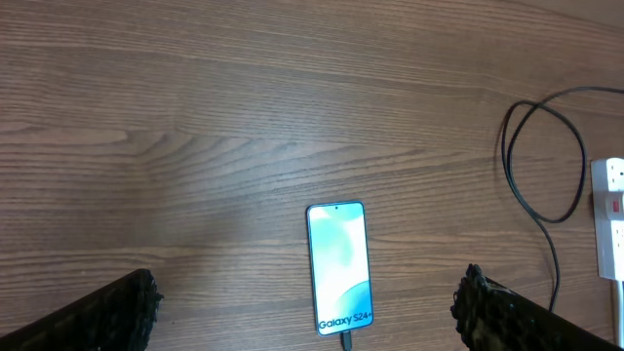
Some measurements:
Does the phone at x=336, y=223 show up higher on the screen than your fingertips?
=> Yes.
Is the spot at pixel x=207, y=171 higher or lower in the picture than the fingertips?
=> In the picture, the spot at pixel x=207, y=171 appears higher than the fingertips.
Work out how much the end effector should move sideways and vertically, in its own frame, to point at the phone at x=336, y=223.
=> The gripper should go 3.1 cm right and 15.5 cm down.
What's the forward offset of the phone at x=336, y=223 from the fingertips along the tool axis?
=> 25.8 cm ahead.
